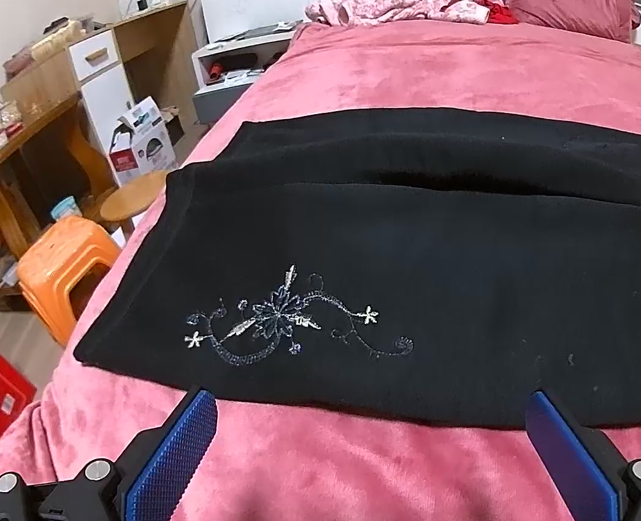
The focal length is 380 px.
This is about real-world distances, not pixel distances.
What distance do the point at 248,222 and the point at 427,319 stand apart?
17.2cm

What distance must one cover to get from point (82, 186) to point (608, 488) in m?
1.641

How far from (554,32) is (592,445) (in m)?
1.537

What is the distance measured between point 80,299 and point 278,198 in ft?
2.706

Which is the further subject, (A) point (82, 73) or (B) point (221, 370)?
(A) point (82, 73)

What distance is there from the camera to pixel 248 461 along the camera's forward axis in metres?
0.191

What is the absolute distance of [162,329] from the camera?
26.6 centimetres

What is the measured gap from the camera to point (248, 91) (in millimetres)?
712

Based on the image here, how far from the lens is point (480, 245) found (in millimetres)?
259

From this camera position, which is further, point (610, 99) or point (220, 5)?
point (220, 5)

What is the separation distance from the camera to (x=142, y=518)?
0.060 meters

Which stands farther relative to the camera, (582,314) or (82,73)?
(82,73)

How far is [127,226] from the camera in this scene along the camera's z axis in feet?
3.355

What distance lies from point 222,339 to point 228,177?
0.174 m

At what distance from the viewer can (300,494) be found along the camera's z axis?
17.3cm

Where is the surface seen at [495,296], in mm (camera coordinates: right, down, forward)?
(113, 22, 228)

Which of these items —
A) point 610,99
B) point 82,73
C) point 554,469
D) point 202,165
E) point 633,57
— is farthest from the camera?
point 82,73

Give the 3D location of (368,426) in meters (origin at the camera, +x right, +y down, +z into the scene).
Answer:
(0.025, 0.093, 0.196)

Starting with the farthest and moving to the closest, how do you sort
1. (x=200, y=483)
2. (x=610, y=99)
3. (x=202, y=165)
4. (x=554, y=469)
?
(x=610, y=99)
(x=202, y=165)
(x=200, y=483)
(x=554, y=469)

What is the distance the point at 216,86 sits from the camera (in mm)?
1631

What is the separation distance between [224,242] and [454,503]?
0.839 feet

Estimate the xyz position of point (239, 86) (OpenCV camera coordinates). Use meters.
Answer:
(-0.390, -0.797, 1.588)

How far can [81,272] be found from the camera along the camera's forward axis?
31.89 inches
